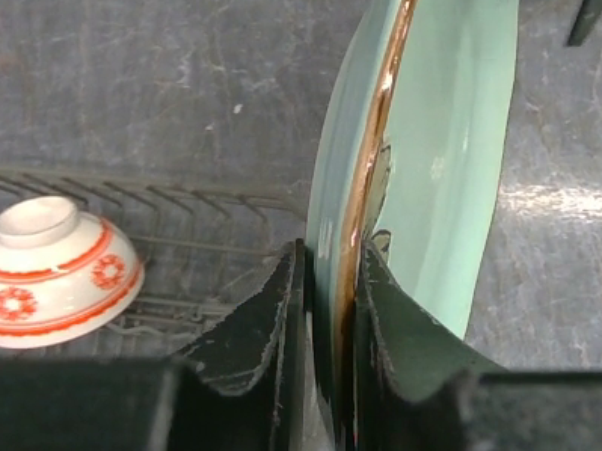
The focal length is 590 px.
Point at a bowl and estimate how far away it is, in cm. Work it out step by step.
Pixel: (55, 273)
Edges: (15, 347), (89, 215)
Span in pixels = sqrt((89 - 15)^2 + (347 - 215)^2) = 151 px
True span ≈ 9.2 cm
Depth = focal length * true span / span in pixels = 590 * 9.2 / 151 = 35.9 cm
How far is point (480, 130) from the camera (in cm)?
25.0
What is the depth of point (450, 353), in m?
0.080
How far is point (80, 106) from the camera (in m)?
0.489
